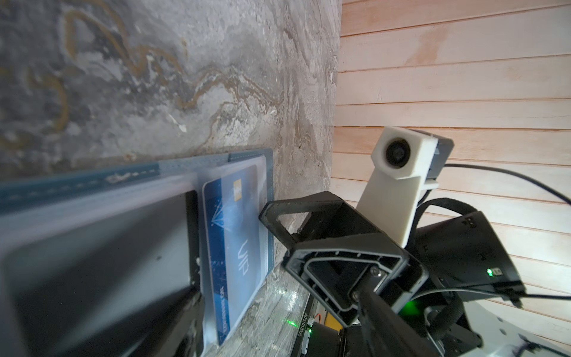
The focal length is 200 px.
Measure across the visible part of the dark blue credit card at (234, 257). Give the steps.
Actual size ≈ 8.8 cm
Endpoints: (229, 174), (238, 317)
Size in the image = sqrt((238 - 229)^2 + (317 - 174)^2) = 143 px
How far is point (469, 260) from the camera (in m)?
0.172
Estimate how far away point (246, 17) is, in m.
0.121
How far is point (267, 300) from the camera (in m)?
0.209
